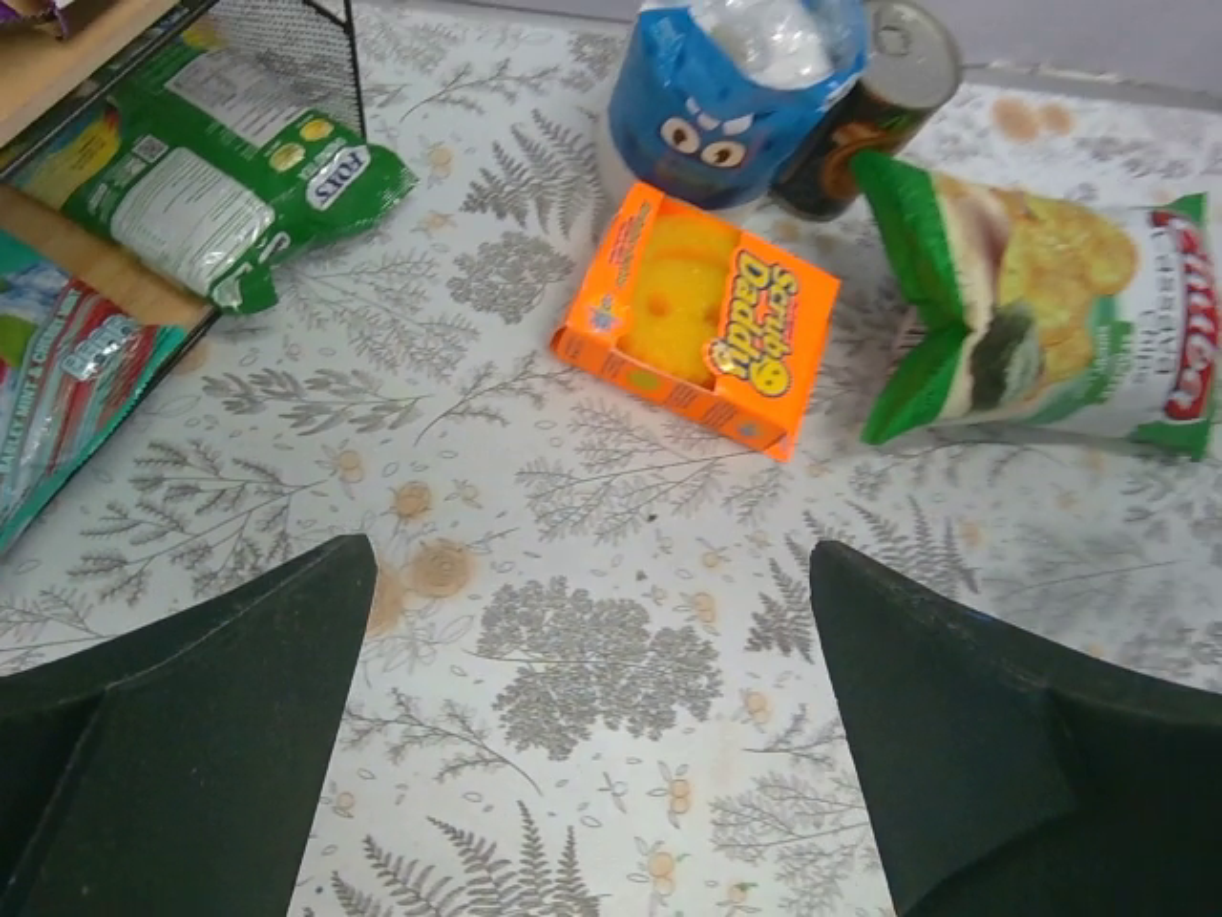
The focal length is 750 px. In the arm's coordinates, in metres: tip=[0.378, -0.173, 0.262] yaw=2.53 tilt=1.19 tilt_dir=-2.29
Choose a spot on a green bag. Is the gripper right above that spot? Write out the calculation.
Green bag: at (201, 167)
Going straight down, the gripper lands at: (479, 640)
Offset right in the image ≈ -0.151 m
Offset up in the image ≈ 0.222 m
Image right, in the arm's axes = (cos(yaw), sin(yaw)) = (cos(2.53), sin(2.53)) = (-0.819, 0.574)
Image up, in the arm's axes = (-sin(yaw), cos(yaw)) = (-0.574, -0.819)
Move = offset right × image right + offset up × image up = -0.151 × (-0.819, 0.574) + 0.222 × (-0.574, -0.819) = (-0.004, -0.268) m
Target = tip + move = (0.378, -0.173) + (-0.004, -0.268) = (0.374, -0.441) m
Length of the move = √((-0.004)² + (-0.268)²) = 0.268 m
Lined up (within 0.02 m)? 0.268 ≥ 0.02, so no
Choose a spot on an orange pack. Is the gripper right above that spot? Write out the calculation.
Orange pack: at (694, 314)
Going straight down, the gripper lands at: (479, 640)
Offset right in the image ≈ 0.106 m
Offset up in the image ≈ 0.175 m
Image right, in the arm's axes = (cos(yaw), sin(yaw)) = (cos(2.53), sin(2.53)) = (-0.819, 0.574)
Image up, in the arm's axes = (-sin(yaw), cos(yaw)) = (-0.574, -0.819)
Move = offset right × image right + offset up × image up = 0.106 × (-0.819, 0.574) + 0.175 × (-0.574, -0.819) = (-0.187, -0.082) m
Target = tip + move = (0.378, -0.173) + (-0.187, -0.082) = (0.191, -0.255) m
Length of the move = √((-0.187)² + (-0.082)²) = 0.204 m
Lined up (within 0.02 m)? 0.204 ≥ 0.02, so no
